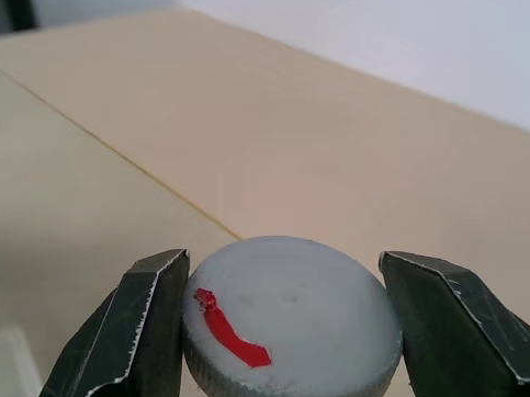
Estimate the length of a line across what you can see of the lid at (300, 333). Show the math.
Physical span ≈ 4.4 cm
Opposite edges: (183, 333), (402, 333)
Apparent span = 402 - 183 = 219 px
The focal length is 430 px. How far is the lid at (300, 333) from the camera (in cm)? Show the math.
Distance = focal length * physical span / apparent span = 430 * 4.4 / 219 = 8.6 cm
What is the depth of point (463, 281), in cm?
7.2
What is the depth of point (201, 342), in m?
0.080
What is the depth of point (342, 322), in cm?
8.7
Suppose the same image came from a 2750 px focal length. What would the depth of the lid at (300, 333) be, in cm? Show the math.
Distance = focal length * physical span / apparent span = 2750 * 4.4 / 219 = 55.3 cm
